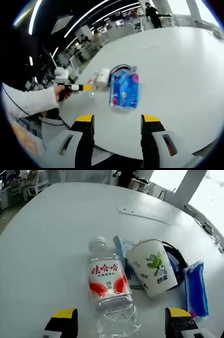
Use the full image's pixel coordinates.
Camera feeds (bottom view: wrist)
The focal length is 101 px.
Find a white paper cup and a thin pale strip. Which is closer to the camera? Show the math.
White paper cup: pixel (153, 272), depth ≈ 13.8 cm
Thin pale strip: pixel (143, 215), depth ≈ 39.6 cm
Depths: 13.8 < 39.6
Answer: white paper cup
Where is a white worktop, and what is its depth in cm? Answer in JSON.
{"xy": [51, 237], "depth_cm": 19.1}
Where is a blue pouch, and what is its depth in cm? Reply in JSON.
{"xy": [196, 287], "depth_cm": 17.1}
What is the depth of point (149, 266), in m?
0.14
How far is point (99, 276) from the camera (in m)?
0.12
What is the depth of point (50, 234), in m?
0.19
